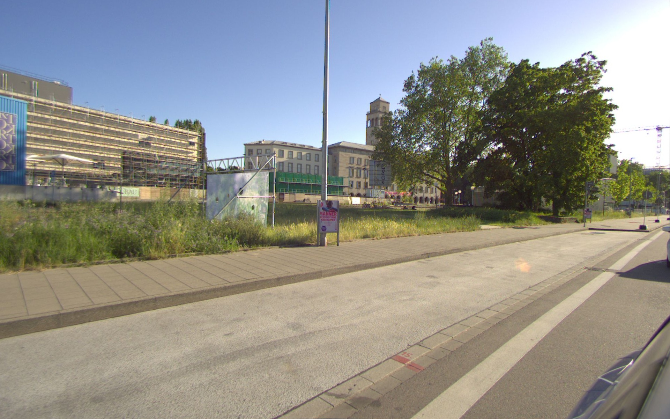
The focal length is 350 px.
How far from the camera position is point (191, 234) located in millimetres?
8277

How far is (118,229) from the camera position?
7352 millimetres

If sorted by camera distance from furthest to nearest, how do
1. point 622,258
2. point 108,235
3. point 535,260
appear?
1. point 622,258
2. point 535,260
3. point 108,235

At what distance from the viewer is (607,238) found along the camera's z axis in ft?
56.0

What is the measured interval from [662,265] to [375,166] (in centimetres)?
4100

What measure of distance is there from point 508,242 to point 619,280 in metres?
6.14

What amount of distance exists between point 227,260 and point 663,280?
30.0 ft

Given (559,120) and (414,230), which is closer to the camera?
(414,230)

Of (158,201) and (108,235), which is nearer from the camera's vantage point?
(108,235)

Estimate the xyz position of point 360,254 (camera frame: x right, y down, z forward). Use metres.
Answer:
(0.72, 1.14, 8.33)

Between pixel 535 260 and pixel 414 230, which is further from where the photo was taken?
pixel 414 230

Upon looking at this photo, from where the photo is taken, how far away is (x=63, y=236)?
6.32 metres

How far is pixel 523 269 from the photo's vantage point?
8.37 m

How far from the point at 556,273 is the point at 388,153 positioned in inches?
1720

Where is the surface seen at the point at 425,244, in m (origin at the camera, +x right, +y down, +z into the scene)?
(2.94, 1.16, 10.67)

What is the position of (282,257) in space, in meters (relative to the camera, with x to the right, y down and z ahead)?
(-1.03, 1.08, 7.42)

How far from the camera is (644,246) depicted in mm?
14044

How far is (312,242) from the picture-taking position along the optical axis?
32.2 feet

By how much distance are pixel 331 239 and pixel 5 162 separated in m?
31.1

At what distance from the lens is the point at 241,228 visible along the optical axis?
29.9 feet

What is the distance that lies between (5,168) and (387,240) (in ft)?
105

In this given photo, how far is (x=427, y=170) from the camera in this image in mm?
48245

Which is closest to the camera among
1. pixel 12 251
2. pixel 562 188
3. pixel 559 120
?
pixel 12 251
